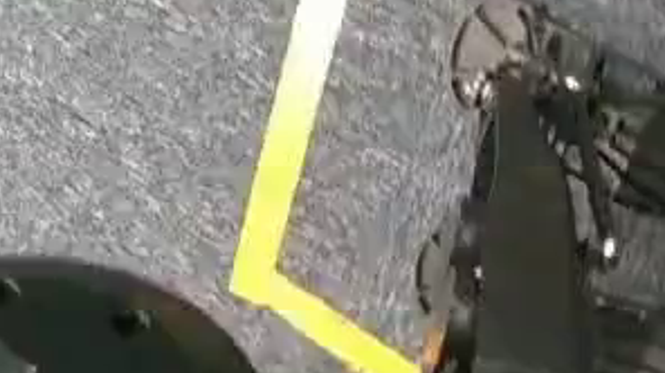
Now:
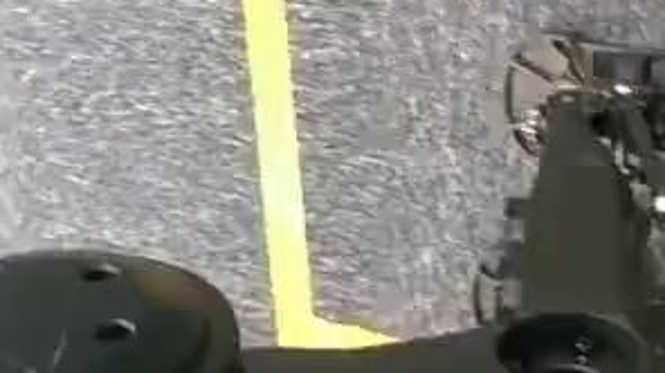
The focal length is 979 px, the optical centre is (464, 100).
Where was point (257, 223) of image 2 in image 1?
[247, 169]
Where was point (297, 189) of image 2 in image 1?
[301, 158]
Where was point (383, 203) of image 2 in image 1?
[385, 208]
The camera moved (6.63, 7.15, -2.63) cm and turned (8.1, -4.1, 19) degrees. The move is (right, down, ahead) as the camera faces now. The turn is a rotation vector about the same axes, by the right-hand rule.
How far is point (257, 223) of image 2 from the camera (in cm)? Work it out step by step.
Same point in image 1: (247, 169)
Lens distortion: small
Corrected for the turn = (247, 169) rotated by (-8.1, 4.1, -19) degrees = (371, 363)
Disparity in y = 363 − 223 = 140 px
Pixels from centre = 363 − 100 = 263 px
Depth = (focal length × move down − pixels from centre × move ahead) ÷ disparity = (979 × 7.15 − 263 × (-2.63)) ÷ 140 = (6999.85 − (-691.69)) ÷ 140 = 7691.54 ÷ 140 = 54.9 cm
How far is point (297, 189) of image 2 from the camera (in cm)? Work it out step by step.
Same point in image 1: (301, 158)
Lens distortion: small
Corrected for the turn = (301, 158) rotated by (-8.1, 4.1, -19) degrees = (419, 335)
Disparity in y = 335 − 189 = 146 px
Pixels from centre = 335 − 100 = 235 px
Depth = (focal length × move down − pixels from centre × move ahead) ÷ disparity = (979 × 7.15 − 235 × (-2.63)) ÷ 146 = (6999.85 − (-618.05)) ÷ 146 = 7617.9 ÷ 146 = 52.2 cm
